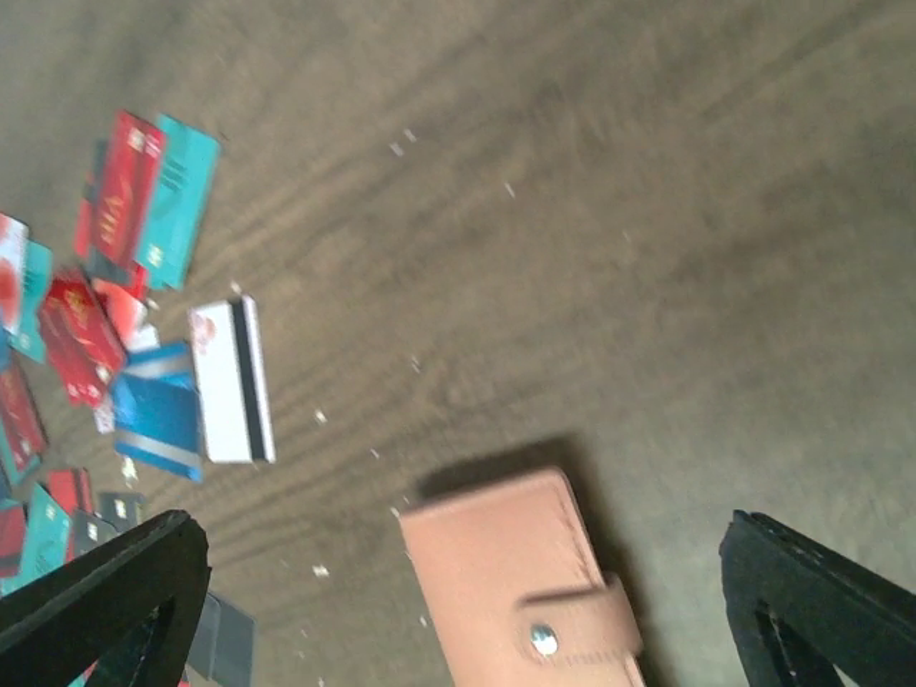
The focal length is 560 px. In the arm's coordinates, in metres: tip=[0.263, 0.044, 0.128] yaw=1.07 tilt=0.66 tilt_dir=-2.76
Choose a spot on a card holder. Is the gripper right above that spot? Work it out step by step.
Card holder: pixel (525, 611)
Going straight down, the gripper lands at: (633, 431)
Gap right in the image ≈ -0.031 m
Gap up in the image ≈ -0.064 m
Image right, in the arm's axes = (cos(yaw), sin(yaw)) = (cos(1.07), sin(1.07)) = (0.480, 0.877)
Image up, in the arm's axes = (-sin(yaw), cos(yaw)) = (-0.877, 0.480)
Move = gap right × image right + gap up × image up = -0.031 × (0.480, 0.877) + (-0.064) × (-0.877, 0.480) = (0.041, -0.058) m
Target = tip + move = (0.263, 0.044) + (0.041, -0.058) = (0.304, -0.014) m
Distance to move = √(0.041² + (-0.058)²) = 0.071 m
Lined up (within 0.02 m)? 0.071 ≥ 0.02, so no
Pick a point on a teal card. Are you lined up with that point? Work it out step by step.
Teal card: pixel (192, 150)
Going straight down, the gripper lands at: (633, 431)
Gap right in the image ≈ -0.235 m
Gap up in the image ≈ 0.131 m
Image right, in the arm's axes = (cos(yaw), sin(yaw)) = (cos(1.07), sin(1.07)) = (0.480, 0.877)
Image up, in the arm's axes = (-sin(yaw), cos(yaw)) = (-0.877, 0.480)
Move = gap right × image right + gap up × image up = -0.235 × (0.480, 0.877) + 0.131 × (-0.877, 0.480) = (-0.228, -0.143) m
Target = tip + move = (0.263, 0.044) + (-0.228, -0.143) = (0.035, -0.099) m
Distance to move = √((-0.228)² + (-0.143)²) = 0.269 m
Lined up (within 0.02 m)? 0.269 ≥ 0.02, so no
